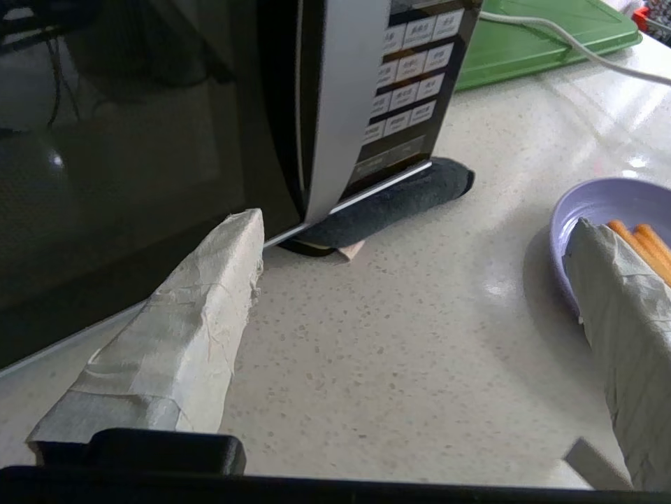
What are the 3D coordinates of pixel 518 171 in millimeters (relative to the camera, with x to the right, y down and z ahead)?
(172, -75, 411)

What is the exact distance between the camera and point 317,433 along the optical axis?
0.829 ft

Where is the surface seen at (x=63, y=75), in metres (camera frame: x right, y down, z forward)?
(-0.086, -0.056, 0.150)

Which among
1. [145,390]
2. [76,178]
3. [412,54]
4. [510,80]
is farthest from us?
[510,80]

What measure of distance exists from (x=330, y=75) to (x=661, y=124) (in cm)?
48.8

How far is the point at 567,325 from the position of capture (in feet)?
1.02

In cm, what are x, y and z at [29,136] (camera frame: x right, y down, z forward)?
(-10.1, -3.8, 15.6)

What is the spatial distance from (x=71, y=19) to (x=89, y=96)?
0.083ft

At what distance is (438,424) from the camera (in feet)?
0.86

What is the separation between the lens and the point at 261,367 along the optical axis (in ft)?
0.90

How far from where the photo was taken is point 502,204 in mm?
382

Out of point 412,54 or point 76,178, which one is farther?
point 412,54

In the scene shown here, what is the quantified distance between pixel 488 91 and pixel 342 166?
0.31 meters

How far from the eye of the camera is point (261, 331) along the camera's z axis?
29.0cm

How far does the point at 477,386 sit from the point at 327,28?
0.727ft

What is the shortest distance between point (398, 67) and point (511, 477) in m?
0.24

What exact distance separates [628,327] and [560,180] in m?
0.37

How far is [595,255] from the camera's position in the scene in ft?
0.34

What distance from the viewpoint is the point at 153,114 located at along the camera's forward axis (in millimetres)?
178

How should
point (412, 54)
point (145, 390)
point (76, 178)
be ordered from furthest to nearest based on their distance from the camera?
point (412, 54) → point (76, 178) → point (145, 390)

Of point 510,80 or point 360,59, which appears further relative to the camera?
point 510,80

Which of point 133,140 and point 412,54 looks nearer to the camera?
point 133,140

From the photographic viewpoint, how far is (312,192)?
0.25 metres
